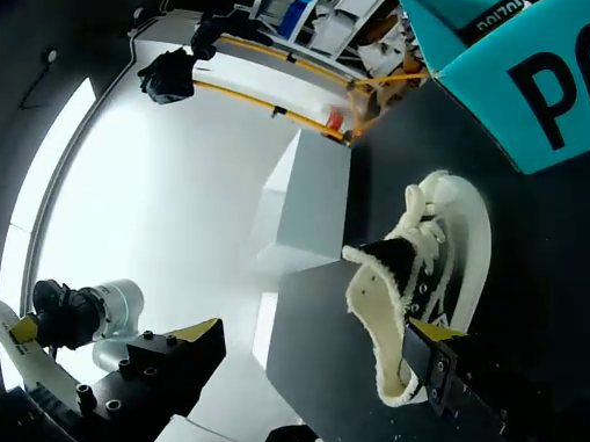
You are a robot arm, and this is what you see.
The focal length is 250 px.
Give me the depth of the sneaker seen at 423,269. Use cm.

Around 17.8 centimeters.

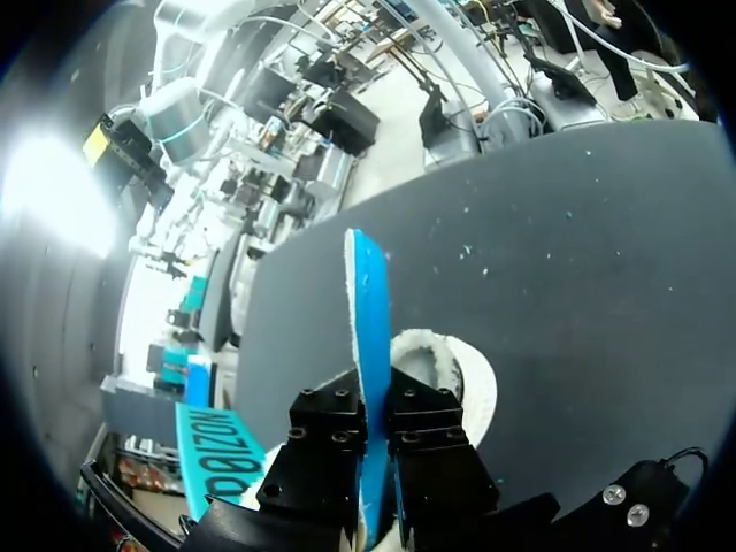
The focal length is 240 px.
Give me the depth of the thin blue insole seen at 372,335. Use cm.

Around 8.7 centimeters.

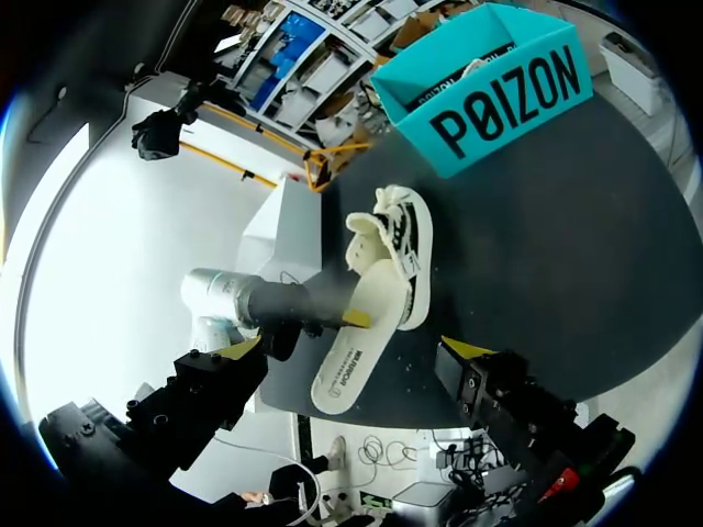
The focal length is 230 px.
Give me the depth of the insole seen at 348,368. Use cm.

Around 27.5 centimeters.

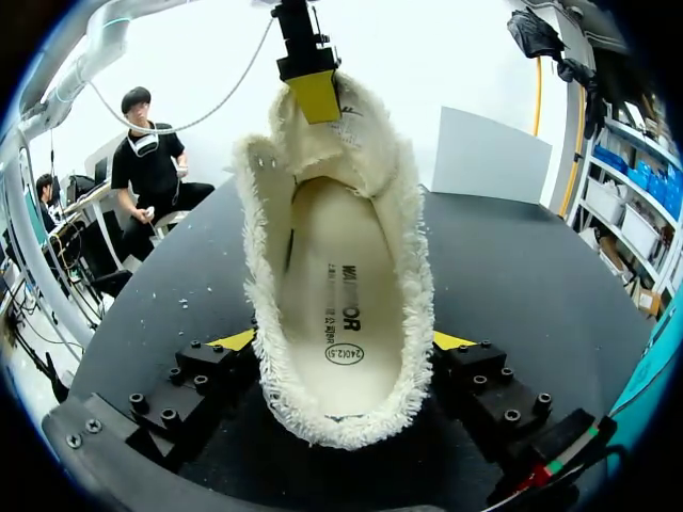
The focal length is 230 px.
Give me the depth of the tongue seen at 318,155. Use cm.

Around 14.7 centimeters.

